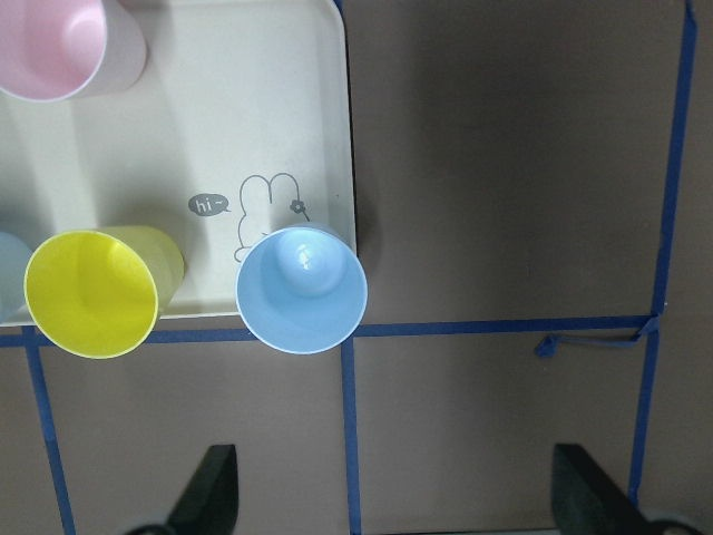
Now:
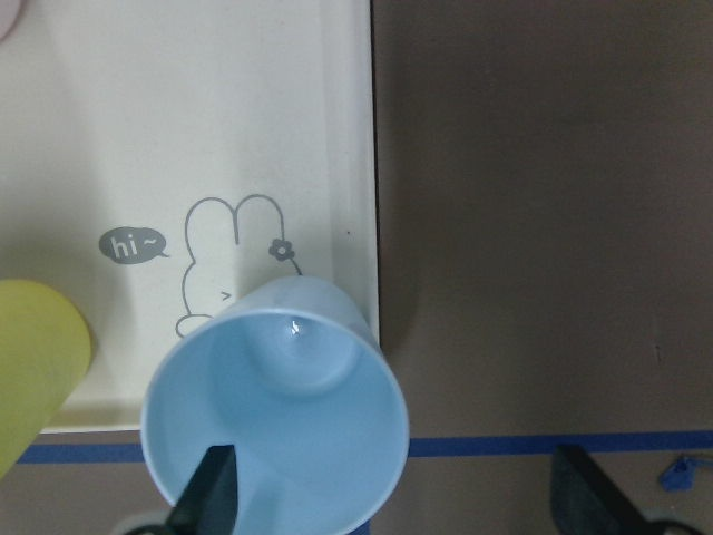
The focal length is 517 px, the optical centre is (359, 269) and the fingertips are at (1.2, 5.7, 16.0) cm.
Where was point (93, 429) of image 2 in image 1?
[188, 316]
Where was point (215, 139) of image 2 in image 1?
[257, 140]
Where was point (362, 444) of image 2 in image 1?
[346, 311]
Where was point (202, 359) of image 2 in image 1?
[258, 266]
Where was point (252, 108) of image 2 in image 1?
[279, 122]
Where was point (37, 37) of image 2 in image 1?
[153, 81]
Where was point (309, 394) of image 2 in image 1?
[317, 294]
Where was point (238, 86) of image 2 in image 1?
[271, 109]
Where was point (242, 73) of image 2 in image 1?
[273, 101]
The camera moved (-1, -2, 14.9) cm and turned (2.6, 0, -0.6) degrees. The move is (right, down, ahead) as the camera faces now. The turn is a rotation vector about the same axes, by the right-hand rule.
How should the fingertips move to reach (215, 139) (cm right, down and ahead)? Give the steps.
In image 1: (257, 140)
Lens distortion: small
Corrected for the turn = (257, 140) rotated by (-2.6, 0, 0.6) degrees = (259, 164)
Disparity in x = 259 - 215 = 44 px
Pixels from centre = 259 - 359 = -100 px
Depth = (focal length · move right - pixels from centre · move ahead) / disparity = (517 · (-1) - (-100) · 14.9) / 44 = (-517 - (-1490)) / 44 = 973 / 44 = 22.1 cm
Right of the camera = (x - centre x) · depth / focal length = (215 - 359) · 22.1 / 517 = -6.2 cm
Down from the camera = (y - centre y) · depth / focal length = (139 - 269) · 22.1 / 517 = -5.6 cm
From the fingertips = (right, down, depth) - fingertips = (-6.2, -5.6, 22.1) - (1.2, 5.7, 16.0) = (-7.4, -11.3, 6.1) cm
Between the fingers? no
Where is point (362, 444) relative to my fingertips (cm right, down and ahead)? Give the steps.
In image 1: (346, 311)
Lens distortion: small
Corrected for the turn = (346, 311) rotated by (-2.6, 0, 0.6) degrees = (345, 335)
Disparity in y = 335 - 444 = -109 px
Pixels from centre = 335 - 269 = 66 px
Depth = (focal length · move down - pixels from centre · move ahead) / disparity = (517 · (-2) - 66 · 14.9) / (-109) = (-1034 - 983.4) / (-109) = -2017.4 / (-109) = 18.5 cm
Right of the camera = (x - centre x) · depth / focal length = (362 - 359) · 18.5 / 517 = 0.1 cm
Down from the camera = (y - centre y) · depth / focal length = (444 - 269) · 18.5 / 517 = 6.3 cm
From the fingertips = (right, down, depth) - fingertips = (0.1, 6.3, 18.5) - (1.2, 5.7, 16.0) = (-1.1, 0.6, 2.5) cm
Between the fingers? no
